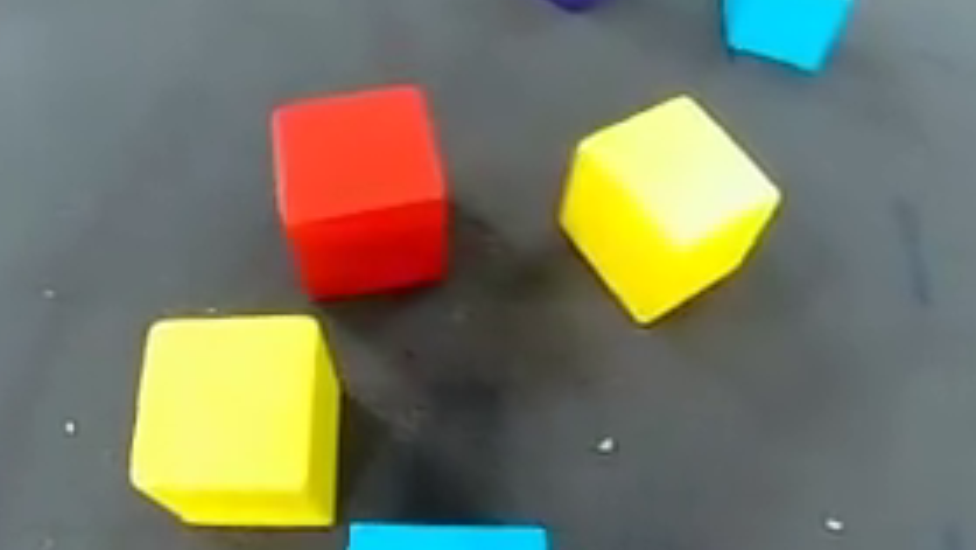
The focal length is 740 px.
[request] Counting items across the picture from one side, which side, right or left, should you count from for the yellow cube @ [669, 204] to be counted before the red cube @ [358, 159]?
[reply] right
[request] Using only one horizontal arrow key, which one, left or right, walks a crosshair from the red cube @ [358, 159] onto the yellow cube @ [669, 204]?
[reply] right
